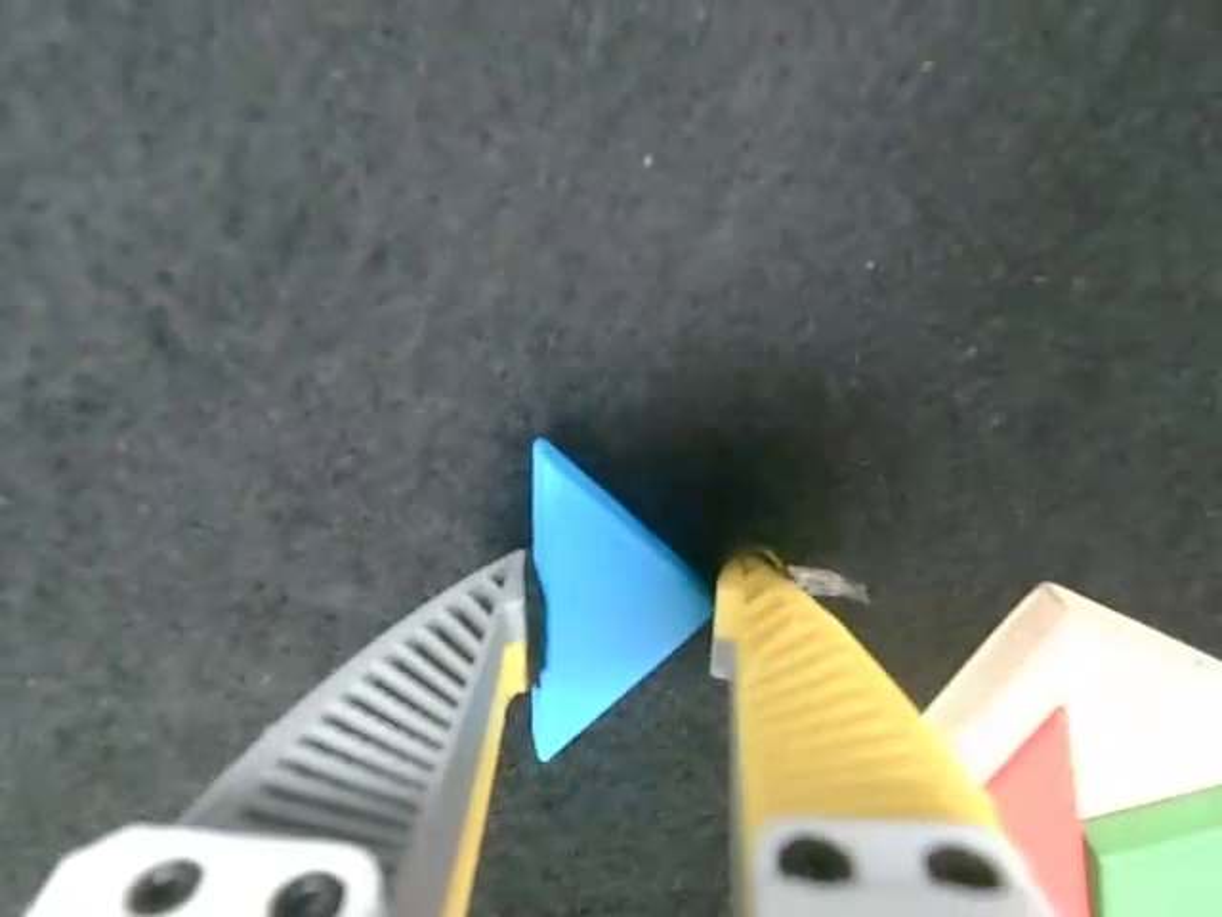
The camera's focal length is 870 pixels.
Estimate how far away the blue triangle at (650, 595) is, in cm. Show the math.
Physical size ≈ 2.2 cm
Endpoints: (543, 599), (709, 594)
Size in the image = √((709 − 543)² + (599 − 594)²) = 166 px
Distance from the camera = focal length × physical size / size in the image = 870 × 2.2 / 166 = 11.5 cm
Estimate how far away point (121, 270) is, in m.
0.099
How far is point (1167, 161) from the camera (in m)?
0.095
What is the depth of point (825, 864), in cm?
7.5
